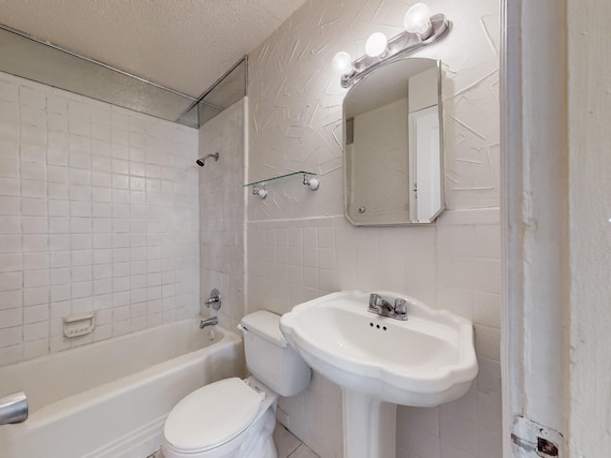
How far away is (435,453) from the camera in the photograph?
916 mm

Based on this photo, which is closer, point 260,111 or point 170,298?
point 260,111

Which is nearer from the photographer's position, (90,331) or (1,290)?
(1,290)

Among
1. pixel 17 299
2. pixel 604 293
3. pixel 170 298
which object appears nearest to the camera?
pixel 604 293

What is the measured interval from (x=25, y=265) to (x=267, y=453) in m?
1.79

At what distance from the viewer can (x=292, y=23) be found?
139 cm

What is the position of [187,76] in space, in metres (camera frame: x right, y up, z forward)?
(-0.89, 1.14, 1.83)

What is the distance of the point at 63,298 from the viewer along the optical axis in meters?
1.60

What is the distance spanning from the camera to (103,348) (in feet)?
5.60

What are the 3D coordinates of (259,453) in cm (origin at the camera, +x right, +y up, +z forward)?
(-22, -106, 118)

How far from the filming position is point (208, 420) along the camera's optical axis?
103 centimetres

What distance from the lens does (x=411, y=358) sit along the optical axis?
0.86 meters

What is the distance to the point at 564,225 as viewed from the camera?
24 centimetres

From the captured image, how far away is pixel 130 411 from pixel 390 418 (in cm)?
124

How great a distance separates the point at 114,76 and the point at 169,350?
2.11 m

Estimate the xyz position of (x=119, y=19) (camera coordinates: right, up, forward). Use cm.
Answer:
(-101, 114, 131)

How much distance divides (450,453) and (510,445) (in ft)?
2.82

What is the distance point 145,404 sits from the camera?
126 cm

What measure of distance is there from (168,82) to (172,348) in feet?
6.95

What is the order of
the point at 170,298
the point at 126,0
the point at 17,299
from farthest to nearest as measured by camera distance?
the point at 170,298
the point at 17,299
the point at 126,0

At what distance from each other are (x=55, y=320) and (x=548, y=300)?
2.35 m

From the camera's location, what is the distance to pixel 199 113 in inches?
86.0
